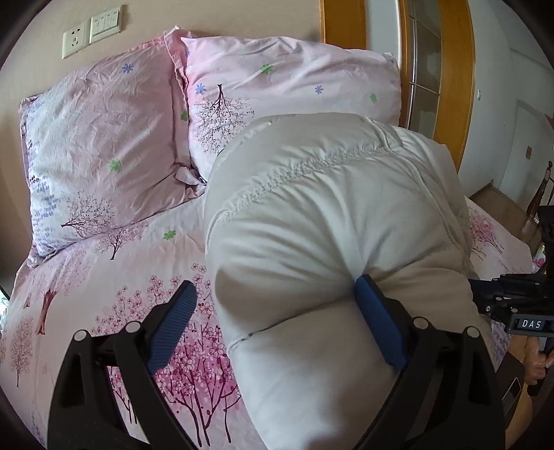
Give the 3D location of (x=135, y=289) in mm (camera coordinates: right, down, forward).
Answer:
(-196, 87, 243)

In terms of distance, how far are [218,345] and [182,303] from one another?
0.424ft

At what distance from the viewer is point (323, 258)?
0.361 feet

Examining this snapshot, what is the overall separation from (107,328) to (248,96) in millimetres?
445

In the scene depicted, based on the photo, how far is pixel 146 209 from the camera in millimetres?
364

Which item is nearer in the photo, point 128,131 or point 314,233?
point 314,233

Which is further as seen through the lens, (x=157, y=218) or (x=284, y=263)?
(x=157, y=218)

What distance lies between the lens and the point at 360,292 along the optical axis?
0.10m

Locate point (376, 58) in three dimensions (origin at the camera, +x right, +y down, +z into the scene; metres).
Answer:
(0.244, -0.409, 0.352)

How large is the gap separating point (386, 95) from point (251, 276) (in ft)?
1.73

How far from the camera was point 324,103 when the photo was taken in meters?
0.37

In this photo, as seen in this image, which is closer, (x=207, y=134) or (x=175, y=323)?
(x=175, y=323)

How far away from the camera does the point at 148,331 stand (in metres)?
0.07

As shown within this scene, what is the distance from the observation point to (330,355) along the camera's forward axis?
8.2 centimetres

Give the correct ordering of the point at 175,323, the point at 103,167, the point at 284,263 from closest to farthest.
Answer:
the point at 175,323, the point at 284,263, the point at 103,167

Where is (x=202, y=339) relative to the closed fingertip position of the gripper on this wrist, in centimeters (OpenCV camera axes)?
(-7.8, 8.5, 6.6)

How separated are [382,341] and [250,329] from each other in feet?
0.22

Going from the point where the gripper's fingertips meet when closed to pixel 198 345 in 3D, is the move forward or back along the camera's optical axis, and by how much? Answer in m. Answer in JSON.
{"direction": "forward", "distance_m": 0.060}

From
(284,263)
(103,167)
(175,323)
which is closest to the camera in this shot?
(175,323)

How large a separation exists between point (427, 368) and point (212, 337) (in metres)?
0.21

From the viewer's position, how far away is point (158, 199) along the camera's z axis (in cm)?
37.6

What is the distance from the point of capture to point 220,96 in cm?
34.8

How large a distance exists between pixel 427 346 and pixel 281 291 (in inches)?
2.97

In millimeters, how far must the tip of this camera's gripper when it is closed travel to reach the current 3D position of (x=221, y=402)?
137

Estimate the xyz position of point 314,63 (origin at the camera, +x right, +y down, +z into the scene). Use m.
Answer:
(0.076, -0.326, 0.327)

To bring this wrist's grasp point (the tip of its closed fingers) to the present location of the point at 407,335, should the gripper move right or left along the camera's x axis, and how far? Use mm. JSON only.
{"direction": "right", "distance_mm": 51}

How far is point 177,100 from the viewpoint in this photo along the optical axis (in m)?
0.36
